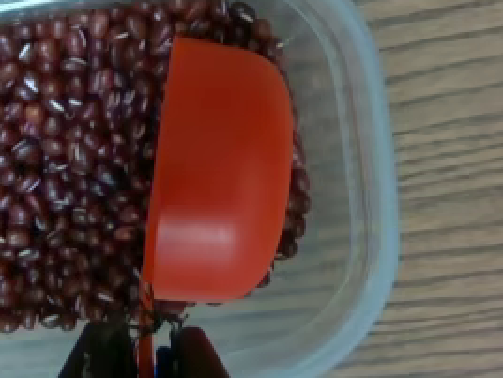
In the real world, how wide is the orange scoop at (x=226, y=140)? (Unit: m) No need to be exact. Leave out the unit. 0.03
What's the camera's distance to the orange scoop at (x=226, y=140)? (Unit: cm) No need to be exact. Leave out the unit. 13
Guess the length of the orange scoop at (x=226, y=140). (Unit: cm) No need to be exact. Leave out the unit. 6
